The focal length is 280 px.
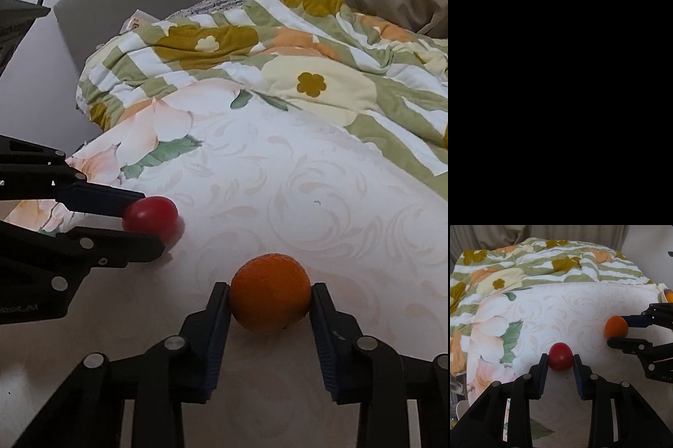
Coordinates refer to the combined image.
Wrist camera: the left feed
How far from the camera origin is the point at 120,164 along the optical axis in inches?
8.87

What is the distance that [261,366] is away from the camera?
4.57 inches

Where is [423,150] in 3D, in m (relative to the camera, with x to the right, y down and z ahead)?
(0.353, -0.136, 0.384)

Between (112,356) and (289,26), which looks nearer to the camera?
(112,356)

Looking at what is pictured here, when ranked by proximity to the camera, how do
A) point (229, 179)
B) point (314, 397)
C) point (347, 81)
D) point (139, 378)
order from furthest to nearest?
1. point (347, 81)
2. point (229, 179)
3. point (314, 397)
4. point (139, 378)

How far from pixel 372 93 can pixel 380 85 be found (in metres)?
0.033

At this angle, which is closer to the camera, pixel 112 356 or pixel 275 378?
pixel 275 378

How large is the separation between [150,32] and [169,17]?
325 millimetres

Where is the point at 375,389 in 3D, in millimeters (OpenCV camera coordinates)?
(35, 40, 50)

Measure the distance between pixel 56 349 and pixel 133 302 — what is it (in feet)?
0.233

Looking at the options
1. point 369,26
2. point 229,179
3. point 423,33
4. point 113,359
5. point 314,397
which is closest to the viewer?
point 314,397

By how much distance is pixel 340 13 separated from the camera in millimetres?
603

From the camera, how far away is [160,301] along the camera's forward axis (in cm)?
14.7

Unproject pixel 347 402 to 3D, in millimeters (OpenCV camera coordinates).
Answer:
(31, 49, 57)

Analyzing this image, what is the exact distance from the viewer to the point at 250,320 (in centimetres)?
10.5

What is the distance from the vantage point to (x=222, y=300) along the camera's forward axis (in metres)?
0.103

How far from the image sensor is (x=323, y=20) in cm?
62.4

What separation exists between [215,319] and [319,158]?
0.136 meters

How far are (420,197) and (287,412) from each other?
0.149 meters

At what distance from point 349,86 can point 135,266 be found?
1.781 feet

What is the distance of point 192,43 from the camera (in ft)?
2.385

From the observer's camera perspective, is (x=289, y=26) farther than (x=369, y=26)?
Yes

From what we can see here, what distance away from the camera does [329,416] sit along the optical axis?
94 millimetres
